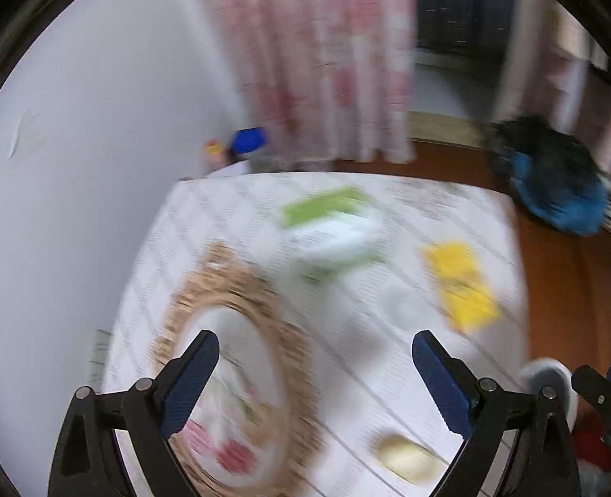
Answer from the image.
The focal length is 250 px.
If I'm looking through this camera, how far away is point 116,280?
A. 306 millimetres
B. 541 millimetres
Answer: B
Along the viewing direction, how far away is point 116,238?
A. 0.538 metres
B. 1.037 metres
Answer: A
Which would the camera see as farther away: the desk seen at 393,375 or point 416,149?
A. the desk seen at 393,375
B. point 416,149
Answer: B
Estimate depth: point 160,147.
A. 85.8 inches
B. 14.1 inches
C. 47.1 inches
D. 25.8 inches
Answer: D
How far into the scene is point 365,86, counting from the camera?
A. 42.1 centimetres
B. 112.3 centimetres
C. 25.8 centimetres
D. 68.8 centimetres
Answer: D
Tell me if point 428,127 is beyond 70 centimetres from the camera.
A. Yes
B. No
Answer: A
